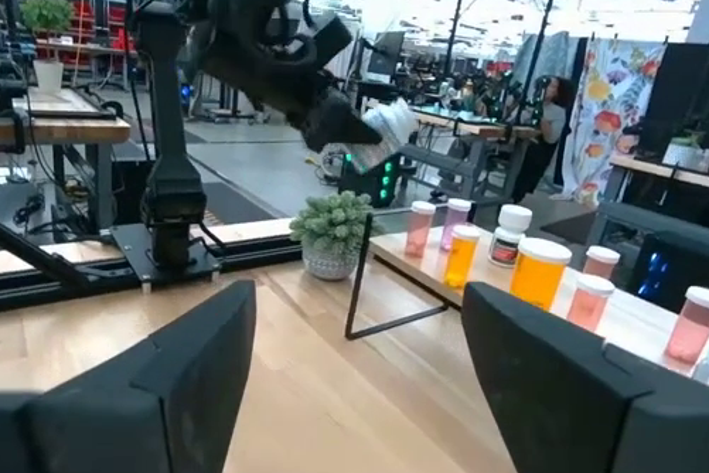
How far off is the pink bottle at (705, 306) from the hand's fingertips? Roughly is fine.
roughly 41 cm

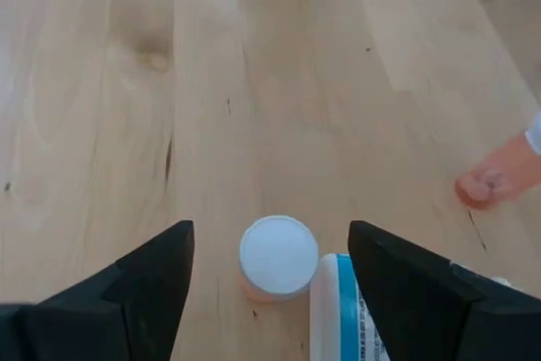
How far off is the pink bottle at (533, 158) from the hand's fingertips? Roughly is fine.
roughly 12 cm

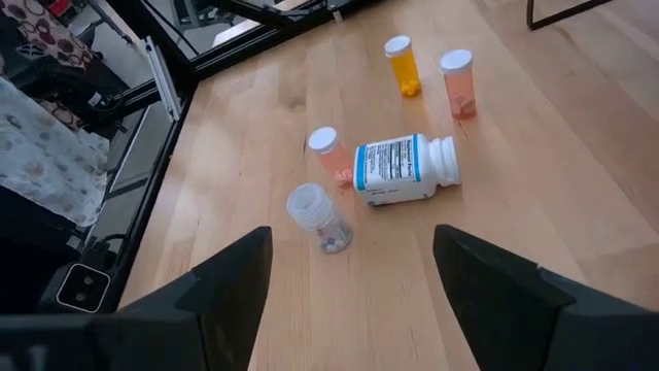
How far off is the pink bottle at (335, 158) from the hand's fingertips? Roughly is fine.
roughly 19 cm

